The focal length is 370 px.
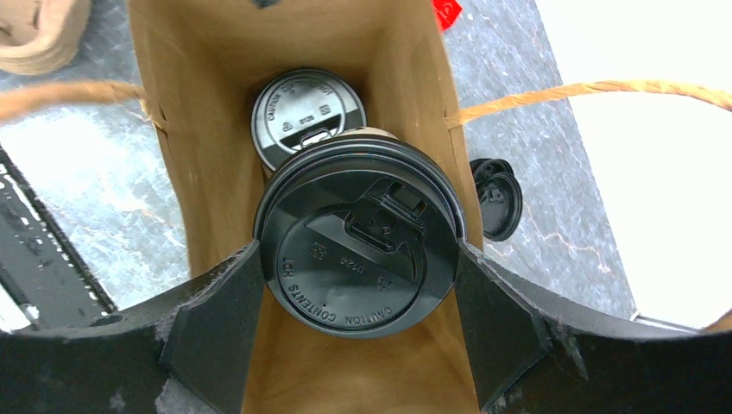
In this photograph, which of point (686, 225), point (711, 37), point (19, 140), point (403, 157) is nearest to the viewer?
point (403, 157)

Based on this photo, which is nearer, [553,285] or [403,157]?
[403,157]

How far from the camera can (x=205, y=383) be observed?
0.089 m

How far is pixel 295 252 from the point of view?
144 mm

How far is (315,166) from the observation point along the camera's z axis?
13.9cm

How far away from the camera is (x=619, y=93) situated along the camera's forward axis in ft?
1.946

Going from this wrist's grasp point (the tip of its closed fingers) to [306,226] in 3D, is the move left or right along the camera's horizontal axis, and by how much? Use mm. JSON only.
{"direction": "left", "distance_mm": 20}

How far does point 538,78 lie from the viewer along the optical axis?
598 millimetres

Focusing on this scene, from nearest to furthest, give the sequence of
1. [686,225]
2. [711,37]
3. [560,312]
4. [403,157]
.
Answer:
[560,312], [403,157], [711,37], [686,225]

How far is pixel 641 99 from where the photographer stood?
571 millimetres

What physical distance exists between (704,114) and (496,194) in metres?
0.324

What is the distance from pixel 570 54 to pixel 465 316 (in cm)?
64.7

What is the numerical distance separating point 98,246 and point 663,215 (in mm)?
806

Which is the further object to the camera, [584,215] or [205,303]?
[584,215]

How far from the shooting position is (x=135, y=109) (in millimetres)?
349

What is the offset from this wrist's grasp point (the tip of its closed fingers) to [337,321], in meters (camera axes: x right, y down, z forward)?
(-0.010, 0.031, 0.006)

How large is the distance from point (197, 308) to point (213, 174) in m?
0.128

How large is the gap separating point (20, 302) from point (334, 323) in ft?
1.044

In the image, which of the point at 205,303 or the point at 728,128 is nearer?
the point at 205,303

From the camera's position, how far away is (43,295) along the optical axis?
318 mm

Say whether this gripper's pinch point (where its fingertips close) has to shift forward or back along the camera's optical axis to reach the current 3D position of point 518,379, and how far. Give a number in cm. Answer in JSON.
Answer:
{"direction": "back", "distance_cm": 6.3}

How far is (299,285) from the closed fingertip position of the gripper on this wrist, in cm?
2.8

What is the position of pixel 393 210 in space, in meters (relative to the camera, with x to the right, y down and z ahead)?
(0.011, 0.001, 0.137)

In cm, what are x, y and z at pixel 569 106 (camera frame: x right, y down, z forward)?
(35.1, -17.5, 63.5)

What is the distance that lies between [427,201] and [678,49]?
59.3cm

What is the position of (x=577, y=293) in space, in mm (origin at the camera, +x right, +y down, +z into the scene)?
(367, 147, 640)

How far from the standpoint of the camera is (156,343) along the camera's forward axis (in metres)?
0.068
